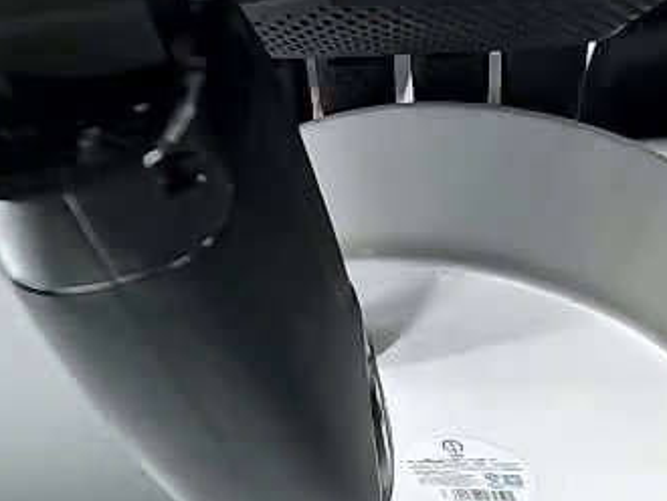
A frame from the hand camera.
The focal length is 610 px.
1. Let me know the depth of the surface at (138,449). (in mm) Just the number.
74
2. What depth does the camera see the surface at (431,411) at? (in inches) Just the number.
6.2
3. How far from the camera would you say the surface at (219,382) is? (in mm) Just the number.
63
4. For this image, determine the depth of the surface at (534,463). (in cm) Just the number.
16.3
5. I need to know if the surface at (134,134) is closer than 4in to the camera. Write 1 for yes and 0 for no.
1
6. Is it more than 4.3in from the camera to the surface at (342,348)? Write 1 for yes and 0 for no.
0
